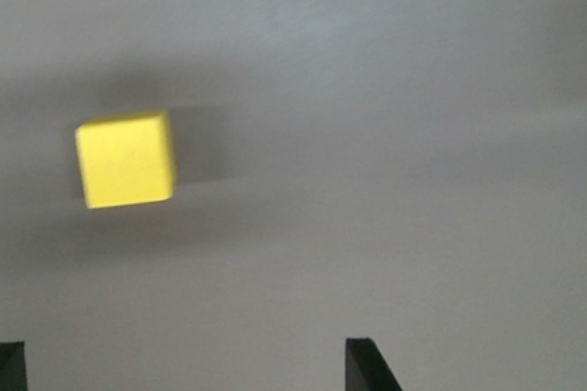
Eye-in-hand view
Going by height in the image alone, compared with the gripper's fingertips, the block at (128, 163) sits higher.
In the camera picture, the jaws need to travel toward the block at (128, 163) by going up.
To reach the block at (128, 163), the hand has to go left.
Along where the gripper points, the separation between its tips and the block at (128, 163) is 16.2 cm.
